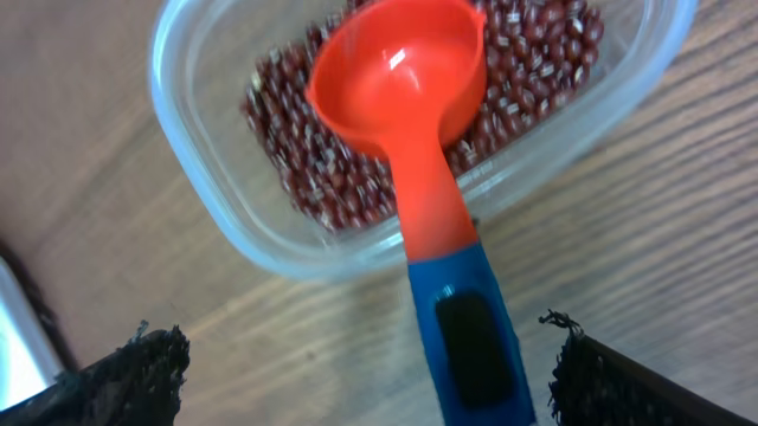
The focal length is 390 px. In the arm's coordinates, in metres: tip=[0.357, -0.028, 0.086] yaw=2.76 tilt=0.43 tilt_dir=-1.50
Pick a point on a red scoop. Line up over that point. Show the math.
Red scoop: pixel (398, 81)
Spot straight below the gripper: (415, 274)
Error right in the image ≈ -0.005 m
Error up in the image ≈ 0.085 m
Image right, in the arm's axes = (cos(yaw), sin(yaw)) = (cos(2.76), sin(2.76)) = (-0.928, 0.372)
Image up, in the arm's axes = (-sin(yaw), cos(yaw)) = (-0.372, -0.928)
Move = error right × image right + error up × image up = -0.005 × (-0.928, 0.372) + 0.085 × (-0.372, -0.928) = (-0.027, -0.081) m
Target = tip + move = (0.357, -0.028) + (-0.027, -0.081) = (0.330, -0.109) m
Distance to move = √((-0.027)² + (-0.081)²) = 0.085 m
Lined up before moving (within 0.02 m)? 0.085 ≥ 0.02, so no
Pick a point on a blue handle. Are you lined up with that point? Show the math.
Blue handle: pixel (469, 339)
Spot straight below the gripper: (415, 274)
Error right in the image ≈ 0.022 m
Error up in the image ≈ 0.004 m
Image right, in the arm's axes = (cos(yaw), sin(yaw)) = (cos(2.76), sin(2.76)) = (-0.928, 0.372)
Image up, in the arm's axes = (-sin(yaw), cos(yaw)) = (-0.372, -0.928)
Move = error right × image right + error up × image up = 0.022 × (-0.928, 0.372) + 0.004 × (-0.372, -0.928) = (-0.022, 0.004) m
Target = tip + move = (0.357, -0.028) + (-0.022, 0.004) = (0.335, -0.024) m
Distance to move = √((-0.022)² + 0.004²) = 0.022 m
Lined up (within 0.02 m)? 0.022 ≥ 0.02, so no
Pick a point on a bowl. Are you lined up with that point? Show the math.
Bowl: pixel (214, 33)
Spot straight below the gripper: (415, 274)
Error right in the image ≈ -0.068 m
Error up in the image ≈ 0.097 m
Image right, in the arm's axes = (cos(yaw), sin(yaw)) = (cos(2.76), sin(2.76)) = (-0.928, 0.372)
Image up, in the arm's axes = (-sin(yaw), cos(yaw)) = (-0.372, -0.928)
Move = error right × image right + error up × image up = -0.068 × (-0.928, 0.372) + 0.097 × (-0.372, -0.928) = (0.027, -0.115) m
Target = tip + move = (0.357, -0.028) + (0.027, -0.115) = (0.384, -0.143) m
Distance to move = √(0.027² + (-0.115)²) = 0.118 m
Lined up (within 0.02 m)? 0.118 ≥ 0.02, so no
